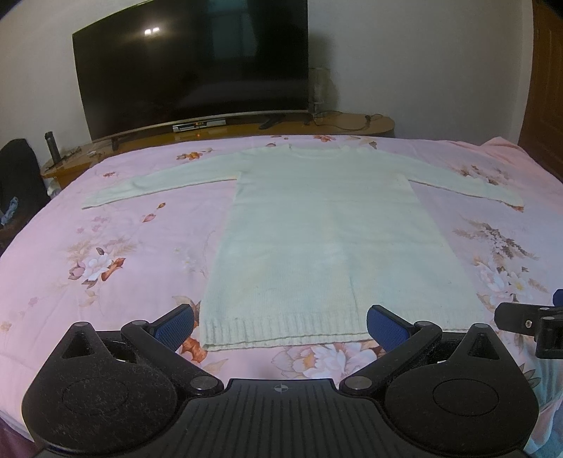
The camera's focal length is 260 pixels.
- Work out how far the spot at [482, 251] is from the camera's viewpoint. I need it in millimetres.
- around 359 mm
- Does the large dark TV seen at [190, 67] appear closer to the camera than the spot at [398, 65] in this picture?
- yes
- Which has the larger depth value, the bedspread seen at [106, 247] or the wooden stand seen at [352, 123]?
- the wooden stand
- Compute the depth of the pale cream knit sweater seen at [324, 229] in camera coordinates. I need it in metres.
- around 0.41 m
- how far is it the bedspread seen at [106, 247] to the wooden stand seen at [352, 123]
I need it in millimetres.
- around 1165 mm
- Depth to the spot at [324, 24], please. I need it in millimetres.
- around 1006 mm
